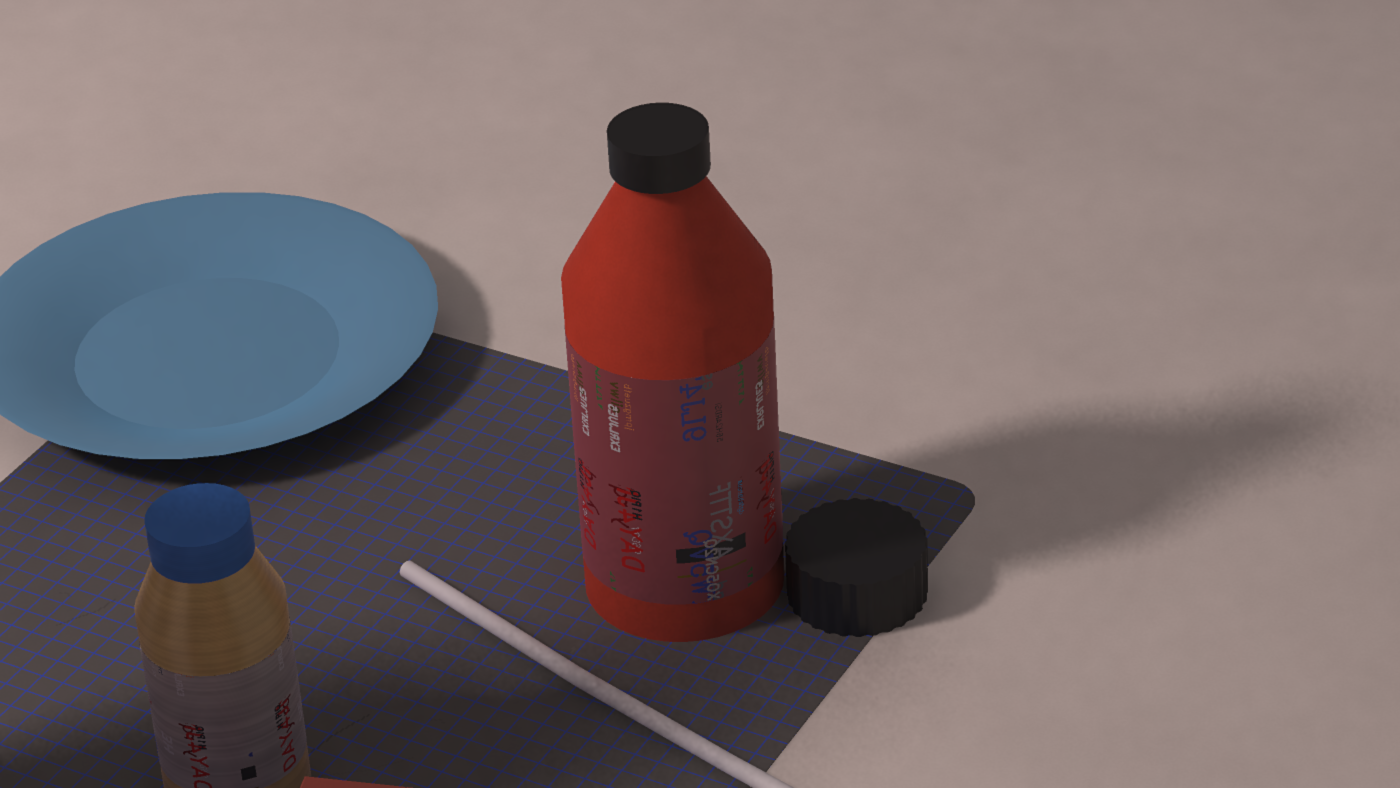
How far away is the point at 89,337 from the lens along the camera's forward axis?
132.7 centimetres

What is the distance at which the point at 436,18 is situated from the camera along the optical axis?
150.8 centimetres

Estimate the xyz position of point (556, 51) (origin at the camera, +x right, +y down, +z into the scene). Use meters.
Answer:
(-0.056, -0.134, 1.483)

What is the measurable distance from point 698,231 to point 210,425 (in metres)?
0.242

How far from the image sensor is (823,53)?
4.830 ft

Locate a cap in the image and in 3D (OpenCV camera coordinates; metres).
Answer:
(856, 567), at (0.048, 0.054, 1.175)

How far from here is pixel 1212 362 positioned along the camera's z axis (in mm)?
1292

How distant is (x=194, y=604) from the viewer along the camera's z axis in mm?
1074

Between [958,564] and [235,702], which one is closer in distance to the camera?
[235,702]

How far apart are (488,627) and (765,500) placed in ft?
0.318

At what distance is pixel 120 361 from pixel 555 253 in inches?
6.39

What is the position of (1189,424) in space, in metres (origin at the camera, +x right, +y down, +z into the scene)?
(0.163, 0.010, 1.263)

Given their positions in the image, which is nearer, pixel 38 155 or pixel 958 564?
pixel 958 564

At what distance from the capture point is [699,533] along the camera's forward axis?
3.797 ft

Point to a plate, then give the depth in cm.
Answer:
[208,324], 133.0 cm

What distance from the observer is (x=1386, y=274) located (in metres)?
1.330

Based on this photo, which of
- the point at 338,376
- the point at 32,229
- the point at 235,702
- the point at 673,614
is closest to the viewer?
the point at 235,702

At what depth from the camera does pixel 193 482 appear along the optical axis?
126.1cm

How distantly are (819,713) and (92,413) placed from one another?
0.952 ft
